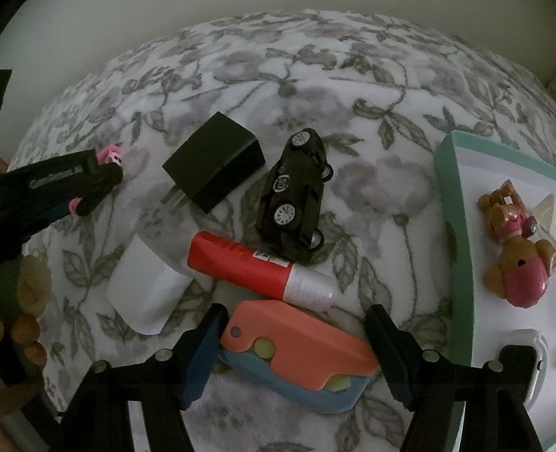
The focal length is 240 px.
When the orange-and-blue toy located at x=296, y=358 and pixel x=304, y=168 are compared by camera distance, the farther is pixel x=304, y=168.
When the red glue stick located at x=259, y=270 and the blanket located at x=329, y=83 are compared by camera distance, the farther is the blanket.
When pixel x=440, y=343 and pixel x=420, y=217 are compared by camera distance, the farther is pixel x=420, y=217.
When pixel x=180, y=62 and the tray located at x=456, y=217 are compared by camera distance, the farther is pixel x=180, y=62.
